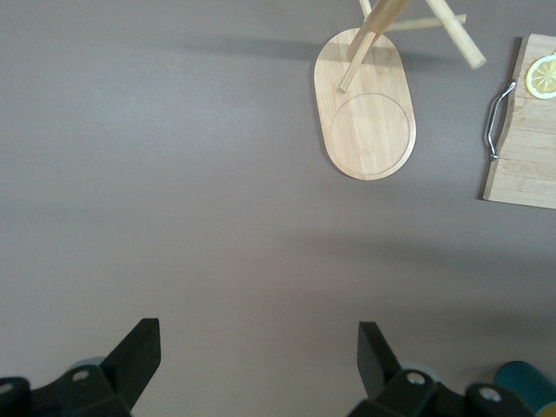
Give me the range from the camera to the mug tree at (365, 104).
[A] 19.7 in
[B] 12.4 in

A

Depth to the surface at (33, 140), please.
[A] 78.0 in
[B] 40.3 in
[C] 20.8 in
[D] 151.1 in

C

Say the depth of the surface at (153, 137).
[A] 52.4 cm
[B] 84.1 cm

A

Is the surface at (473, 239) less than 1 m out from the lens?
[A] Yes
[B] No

A

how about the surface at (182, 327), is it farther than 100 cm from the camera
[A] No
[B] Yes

A

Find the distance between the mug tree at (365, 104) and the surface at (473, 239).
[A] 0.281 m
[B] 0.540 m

A

